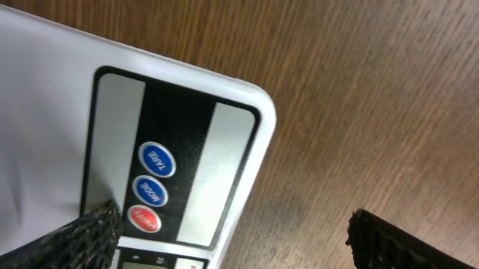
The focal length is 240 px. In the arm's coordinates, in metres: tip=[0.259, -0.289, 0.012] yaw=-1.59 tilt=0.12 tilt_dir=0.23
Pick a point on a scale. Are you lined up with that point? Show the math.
Scale: at (45, 112)
Where the gripper would land: (238, 209)
Error right in the image ≈ -0.064 m
Error up in the image ≈ 0.044 m
Image right, in the arm's axes = (cos(yaw), sin(yaw)) = (cos(-1.59), sin(-1.59)) = (-0.019, -1.000)
Image up, in the arm's axes = (-sin(yaw), cos(yaw)) = (1.000, -0.019)
Move = error right × image right + error up × image up = -0.064 × (-0.019, -1.000) + 0.044 × (1.000, -0.019) = (0.045, 0.063) m
Target = tip + move = (0.259, -0.289) + (0.045, 0.063) = (0.304, -0.226) m
Length of the move = √(0.045² + 0.063²) = 0.077 m
Lined up (within 0.02 m)? 0.077 ≥ 0.02, so no
